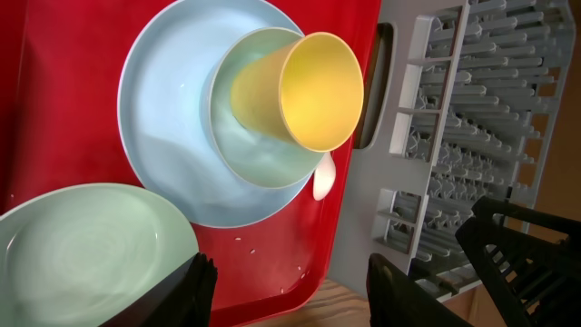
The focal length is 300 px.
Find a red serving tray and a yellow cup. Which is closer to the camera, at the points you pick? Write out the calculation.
Red serving tray: at (61, 63), depth ≈ 17.5 cm
Yellow cup: at (297, 89), depth ≈ 24.9 cm
Depths: 17.5 < 24.9
Closer to the camera: red serving tray
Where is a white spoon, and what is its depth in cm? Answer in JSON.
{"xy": [325, 172], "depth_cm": 32.2}
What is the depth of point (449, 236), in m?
0.444
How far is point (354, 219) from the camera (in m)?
0.344
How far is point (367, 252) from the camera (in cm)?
32.7
